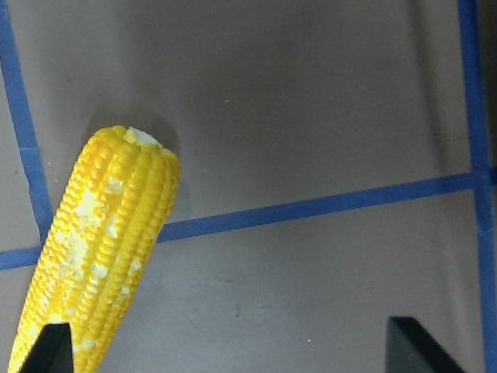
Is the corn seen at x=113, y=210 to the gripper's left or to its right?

left

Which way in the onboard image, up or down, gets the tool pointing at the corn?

up

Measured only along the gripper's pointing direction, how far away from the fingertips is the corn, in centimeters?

~7.4 centimeters

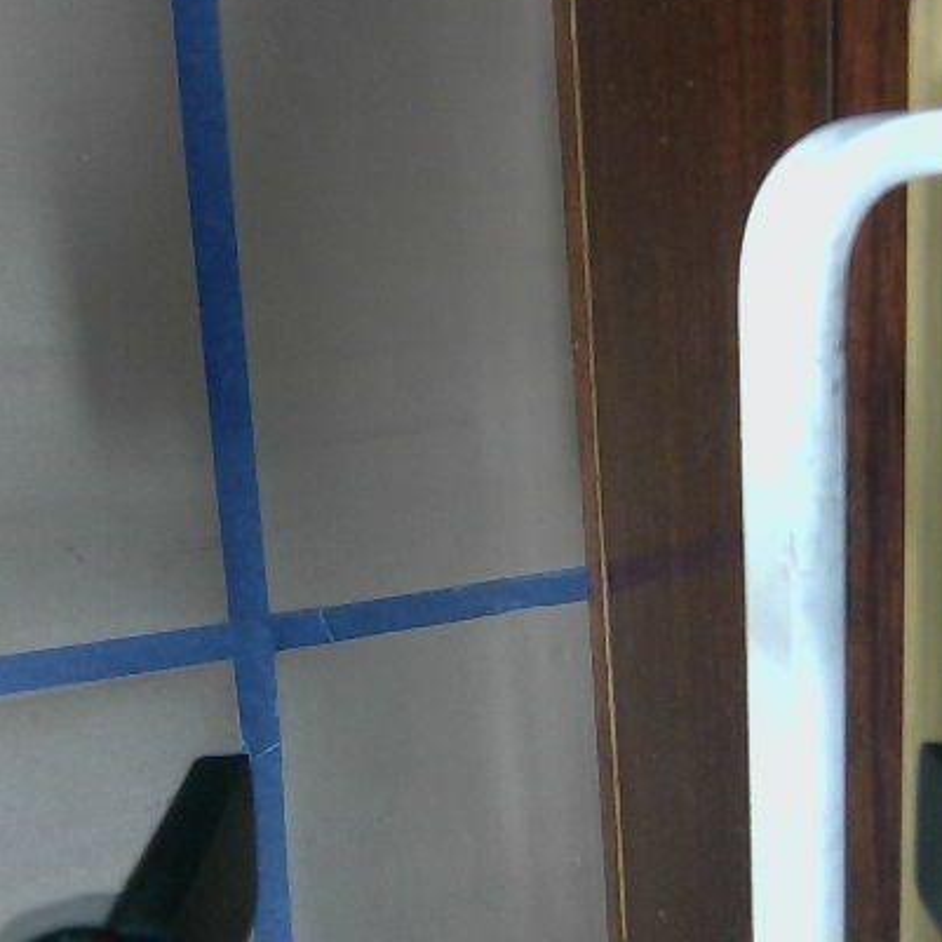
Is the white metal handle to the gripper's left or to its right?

right

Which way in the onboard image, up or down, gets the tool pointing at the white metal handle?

up

